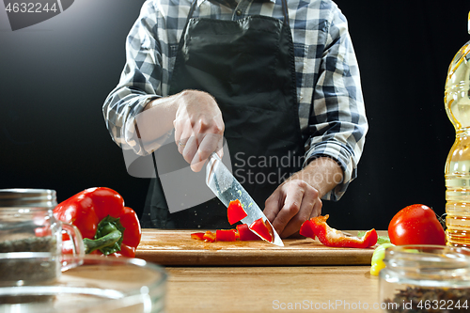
I need the width of the red bell pepper near (101, 222). The red bell pepper near (101, 222) is roughly 8.8 cm across.
the depth at the shirt cuff near (135, 138)? Relative to the camera, the shirt cuff near (135, 138) sits at a depth of 113.3 cm.
teleop here, will the red tomato fit between the pads at 4 cm open? No.
Quick check: the shirt cuff near (135, 138) wider than 5 cm? Yes.
Of the kitchen knife and the red tomato, which has the smaller depth? The kitchen knife and the red tomato differ in depth, and the closer of them is the red tomato.
For a 2 cm opening, is the kitchen knife narrow enough? No.
Straight-line distance, the kitchen knife near (234, 193) to the shirt cuff near (135, 138)? Taking depth into account, the kitchen knife near (234, 193) and the shirt cuff near (135, 138) are 31.1 cm apart.
